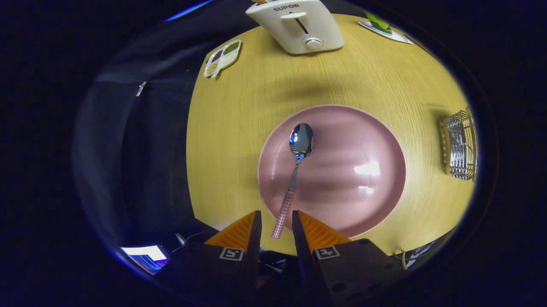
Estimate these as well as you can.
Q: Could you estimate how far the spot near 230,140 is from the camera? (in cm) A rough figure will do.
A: around 29 cm
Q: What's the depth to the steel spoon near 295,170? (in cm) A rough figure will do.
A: around 22 cm
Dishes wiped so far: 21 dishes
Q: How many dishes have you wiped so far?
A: I have wiped 21 dishes so far.
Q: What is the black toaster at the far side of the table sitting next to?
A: The toaster is white, not black.
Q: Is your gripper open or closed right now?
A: It's open.
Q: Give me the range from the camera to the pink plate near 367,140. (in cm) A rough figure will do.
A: around 16 cm
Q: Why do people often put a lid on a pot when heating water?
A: A lid keeps the heat in, so the water boils faster.
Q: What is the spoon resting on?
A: The pink plate.
